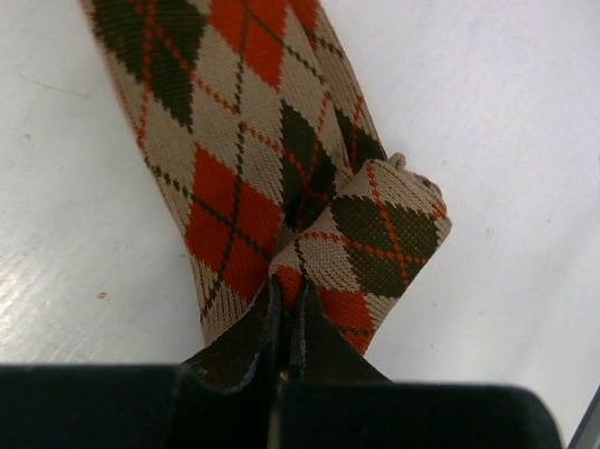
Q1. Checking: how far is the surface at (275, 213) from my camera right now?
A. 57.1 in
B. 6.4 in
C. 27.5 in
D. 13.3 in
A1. B

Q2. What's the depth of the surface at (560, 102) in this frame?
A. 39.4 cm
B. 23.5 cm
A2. B

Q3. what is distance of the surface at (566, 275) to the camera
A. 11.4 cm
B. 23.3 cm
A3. B

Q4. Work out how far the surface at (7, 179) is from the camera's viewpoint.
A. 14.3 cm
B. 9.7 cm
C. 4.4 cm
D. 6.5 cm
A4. A

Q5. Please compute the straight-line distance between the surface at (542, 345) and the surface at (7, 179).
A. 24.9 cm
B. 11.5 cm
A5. A

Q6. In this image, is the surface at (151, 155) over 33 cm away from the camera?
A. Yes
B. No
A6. B

